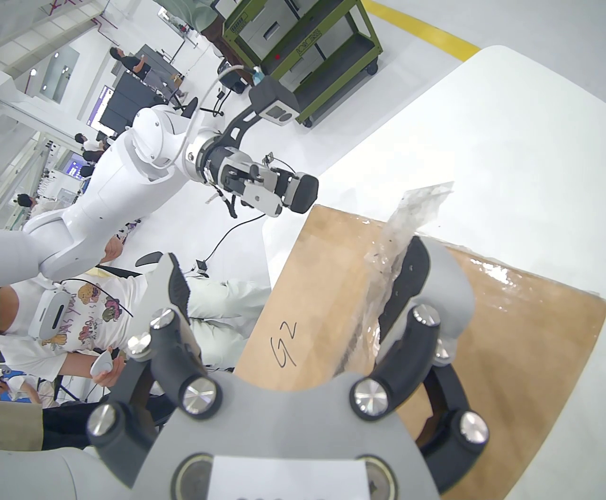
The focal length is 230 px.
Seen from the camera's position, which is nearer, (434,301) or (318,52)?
(434,301)

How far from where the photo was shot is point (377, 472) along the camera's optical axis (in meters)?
0.045

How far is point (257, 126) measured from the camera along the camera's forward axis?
2.165 meters

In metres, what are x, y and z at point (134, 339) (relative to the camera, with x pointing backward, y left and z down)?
(-0.077, 0.056, 0.035)

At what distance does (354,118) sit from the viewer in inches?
54.15

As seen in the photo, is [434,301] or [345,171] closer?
[434,301]

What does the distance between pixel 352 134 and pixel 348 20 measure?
0.748m

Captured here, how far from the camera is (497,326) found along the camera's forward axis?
12.5cm

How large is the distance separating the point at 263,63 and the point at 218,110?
6.107 ft

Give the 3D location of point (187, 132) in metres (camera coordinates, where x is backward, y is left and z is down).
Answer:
(-0.292, 0.137, -0.142)

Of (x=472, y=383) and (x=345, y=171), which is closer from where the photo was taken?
(x=472, y=383)

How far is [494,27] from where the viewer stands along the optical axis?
976 mm

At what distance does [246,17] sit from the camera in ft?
3.624

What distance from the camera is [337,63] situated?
141.3 cm

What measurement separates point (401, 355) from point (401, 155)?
16.43 inches

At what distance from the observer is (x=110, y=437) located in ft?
0.171

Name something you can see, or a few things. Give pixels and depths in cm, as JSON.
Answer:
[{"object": "green cart", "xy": [304, 43], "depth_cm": 121.3}]

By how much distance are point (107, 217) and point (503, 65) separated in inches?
27.00
